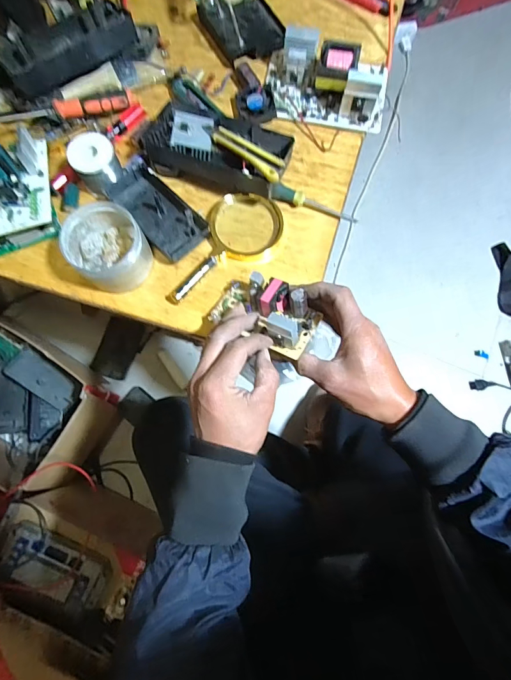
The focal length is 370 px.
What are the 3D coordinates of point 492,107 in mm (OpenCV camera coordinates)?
(733, -721, 1138)

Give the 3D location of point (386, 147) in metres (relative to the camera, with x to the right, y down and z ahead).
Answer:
(0.390, -0.576, 1.096)

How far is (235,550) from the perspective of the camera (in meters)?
0.32

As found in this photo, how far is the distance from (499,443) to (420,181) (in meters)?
1.00

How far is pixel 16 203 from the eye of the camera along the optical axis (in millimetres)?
426

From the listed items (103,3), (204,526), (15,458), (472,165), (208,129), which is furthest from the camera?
(472,165)

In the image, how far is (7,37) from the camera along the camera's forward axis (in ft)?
1.57

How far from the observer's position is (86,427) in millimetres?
774

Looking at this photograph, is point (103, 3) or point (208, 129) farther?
point (103, 3)

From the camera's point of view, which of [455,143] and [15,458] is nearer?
[15,458]

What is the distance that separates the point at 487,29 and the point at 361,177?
0.67m

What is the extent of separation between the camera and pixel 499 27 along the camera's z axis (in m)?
1.17

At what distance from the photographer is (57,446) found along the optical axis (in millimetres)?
725

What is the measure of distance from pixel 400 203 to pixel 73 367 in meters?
0.98

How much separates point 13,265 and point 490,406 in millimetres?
1042

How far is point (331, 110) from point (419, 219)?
69.7cm

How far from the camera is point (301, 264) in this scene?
0.45 m

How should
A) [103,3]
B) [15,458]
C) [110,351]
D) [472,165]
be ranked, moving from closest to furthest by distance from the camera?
[103,3] < [15,458] < [110,351] < [472,165]

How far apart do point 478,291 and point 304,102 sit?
0.78m

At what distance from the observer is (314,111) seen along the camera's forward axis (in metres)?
0.49

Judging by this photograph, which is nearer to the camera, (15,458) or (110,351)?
(15,458)

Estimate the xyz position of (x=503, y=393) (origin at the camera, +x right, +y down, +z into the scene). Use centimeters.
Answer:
(62.9, 13.7, 93.2)

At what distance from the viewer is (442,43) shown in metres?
1.15
